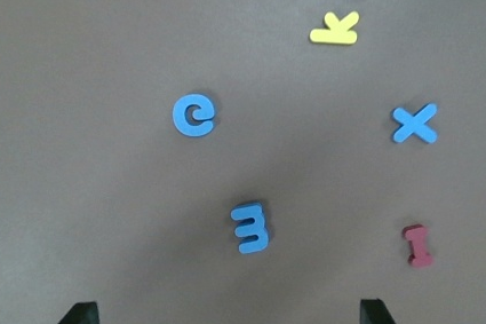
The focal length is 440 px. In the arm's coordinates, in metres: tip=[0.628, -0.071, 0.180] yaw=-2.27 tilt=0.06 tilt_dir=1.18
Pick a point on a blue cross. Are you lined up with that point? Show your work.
Blue cross: at (413, 124)
Spot straight below the gripper: (256, 192)
Gap right in the image ~ 0.116 m
Gap up in the image ~ 0.052 m
Image right, in the arm's axes = (cos(yaw), sin(yaw)) = (cos(-2.27), sin(-2.27)) = (-0.644, -0.765)
Image up, in the arm's axes = (-sin(yaw), cos(yaw)) = (0.765, -0.644)
Move = gap right * image right + gap up * image up = 0.116 * (-0.644, -0.765) + 0.052 * (0.765, -0.644) = (-0.035, -0.122) m
Goal = tip + move = (0.628, -0.071) + (-0.035, -0.122) = (0.593, -0.193) m
Length of the move = sqrt((-0.035)**2 + (-0.122)**2) = 0.127 m
Lined up (within 0.02 m)? 0.127 >= 0.02, so no
